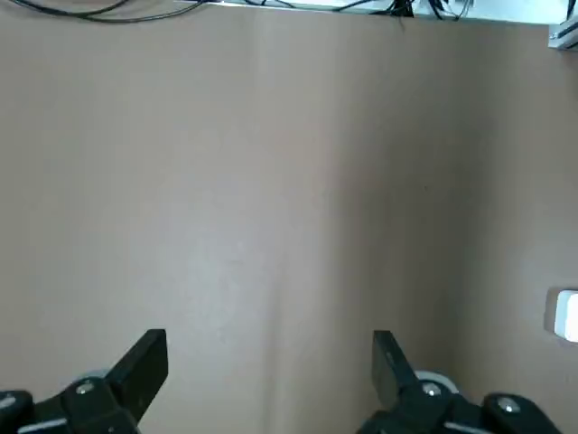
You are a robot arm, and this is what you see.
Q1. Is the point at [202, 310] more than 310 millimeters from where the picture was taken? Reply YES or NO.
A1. YES.

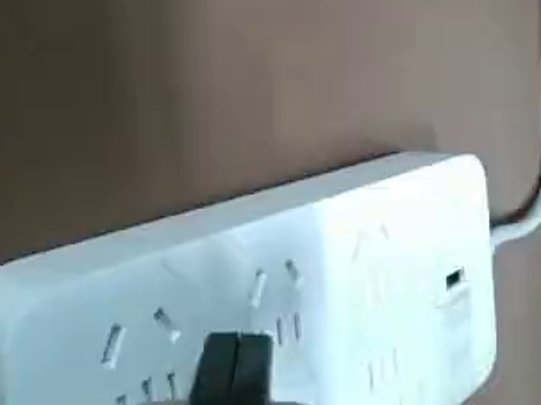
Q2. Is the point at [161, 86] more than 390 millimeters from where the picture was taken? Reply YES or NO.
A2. NO.

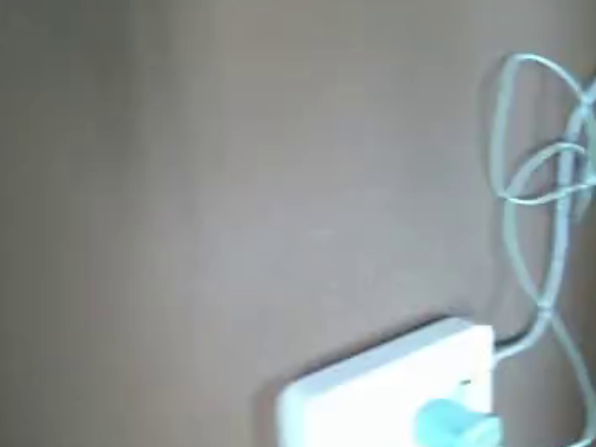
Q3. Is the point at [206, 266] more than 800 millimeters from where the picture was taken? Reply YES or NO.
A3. NO.

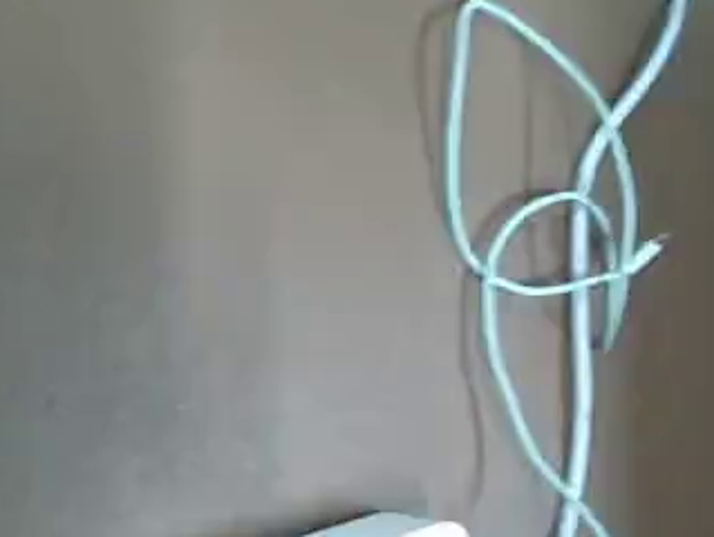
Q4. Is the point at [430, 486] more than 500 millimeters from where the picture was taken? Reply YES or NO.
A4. NO.

